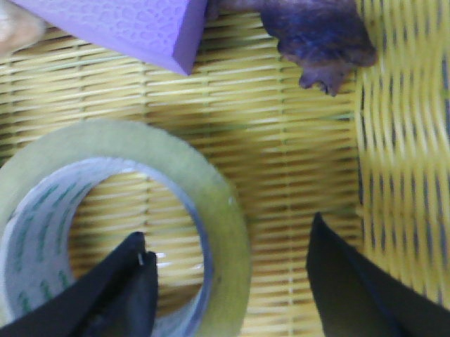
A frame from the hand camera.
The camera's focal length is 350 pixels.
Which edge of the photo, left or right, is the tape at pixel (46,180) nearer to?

left

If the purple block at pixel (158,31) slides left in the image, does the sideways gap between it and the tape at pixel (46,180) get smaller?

yes

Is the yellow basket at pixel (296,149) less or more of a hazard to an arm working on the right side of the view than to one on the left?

more

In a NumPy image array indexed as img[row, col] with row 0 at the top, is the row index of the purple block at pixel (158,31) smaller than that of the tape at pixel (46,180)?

yes

